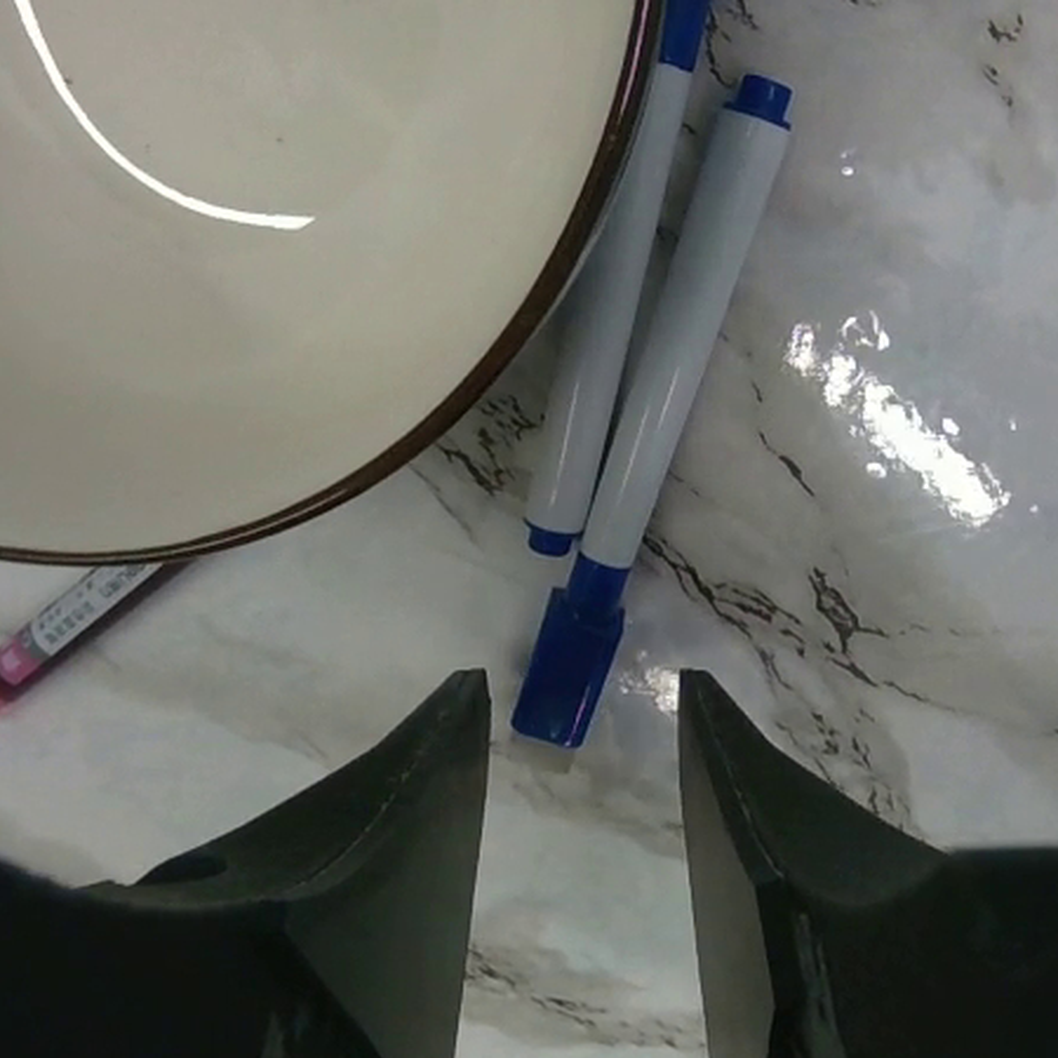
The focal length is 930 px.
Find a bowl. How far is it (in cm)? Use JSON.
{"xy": [203, 257], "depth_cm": 12.9}
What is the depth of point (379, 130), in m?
0.125
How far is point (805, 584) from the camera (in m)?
0.155
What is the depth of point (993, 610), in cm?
15.5
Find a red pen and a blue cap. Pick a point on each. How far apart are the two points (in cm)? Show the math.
Red pen: at (109, 593), depth: about 15.3 cm
Blue cap: at (579, 635), depth: about 15.0 cm
Difference across the image: about 7.9 cm
Depth difference = 15.3 - 15.0 = 0.3 cm
Distance = sqrt(difference across the image^2 + depth difference^2) = sqrt(7.9^2 + 0.3^2) = 7.9 cm
